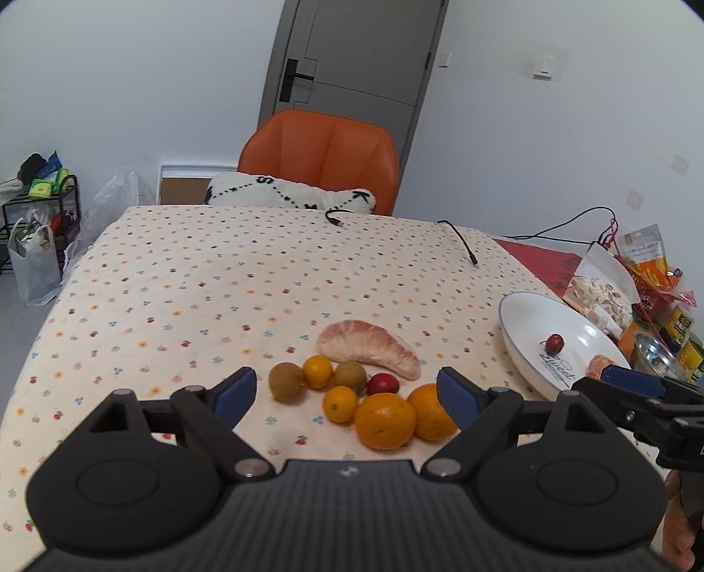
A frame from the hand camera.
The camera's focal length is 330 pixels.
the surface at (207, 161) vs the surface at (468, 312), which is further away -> the surface at (207, 161)
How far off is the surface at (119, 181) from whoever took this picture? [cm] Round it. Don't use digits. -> one hundred fourteen centimetres
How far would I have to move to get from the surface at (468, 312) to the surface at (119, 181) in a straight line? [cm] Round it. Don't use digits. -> one hundred fifty centimetres
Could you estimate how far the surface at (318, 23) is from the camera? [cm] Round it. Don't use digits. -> one hundred twenty centimetres
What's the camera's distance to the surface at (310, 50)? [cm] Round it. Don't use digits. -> one hundred twenty-nine centimetres
